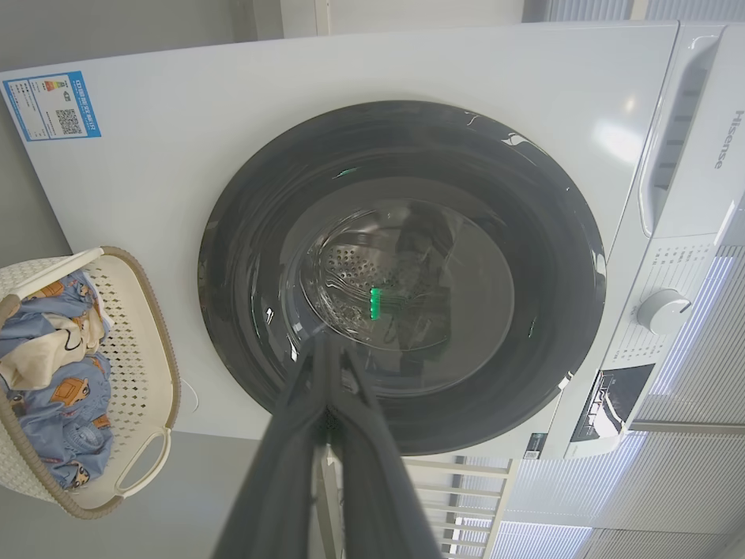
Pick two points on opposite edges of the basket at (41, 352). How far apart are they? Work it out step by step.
True size ≈ 29.7 cm
Endpoints: (2, 269), (116, 506)
Size in the image = √((116 - 2)² + (506 - 269)²) = 263 px
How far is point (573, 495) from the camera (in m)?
1.878
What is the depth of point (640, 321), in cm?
45.4
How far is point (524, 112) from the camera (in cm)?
36.7
